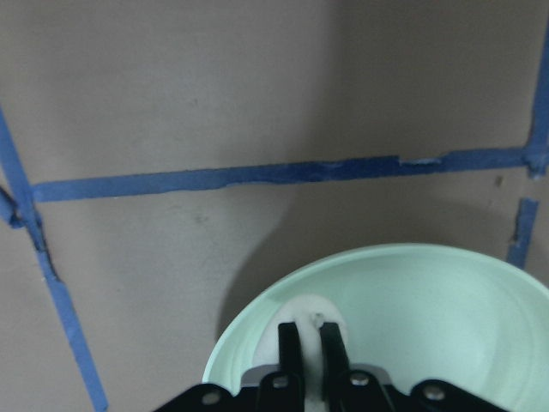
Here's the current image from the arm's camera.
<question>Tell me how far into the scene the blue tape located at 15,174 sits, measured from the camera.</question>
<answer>approx. 182 mm</answer>
